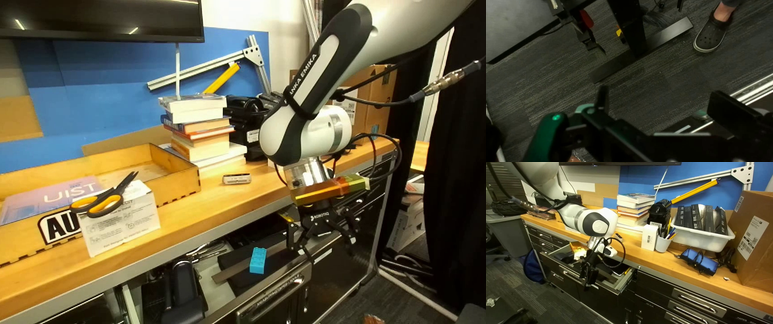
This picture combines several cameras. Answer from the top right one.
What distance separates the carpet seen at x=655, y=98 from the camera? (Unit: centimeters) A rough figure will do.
Roughly 100 centimeters.
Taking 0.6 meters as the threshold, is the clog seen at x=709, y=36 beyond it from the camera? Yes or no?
Yes.
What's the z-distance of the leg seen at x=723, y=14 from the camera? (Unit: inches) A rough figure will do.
35 inches, roughly.
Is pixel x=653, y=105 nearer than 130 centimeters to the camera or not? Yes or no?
Yes.
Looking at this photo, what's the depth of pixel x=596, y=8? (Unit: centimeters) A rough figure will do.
Estimated at 115 centimeters.
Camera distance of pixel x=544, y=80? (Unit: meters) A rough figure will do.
Maybe 1.12 meters.
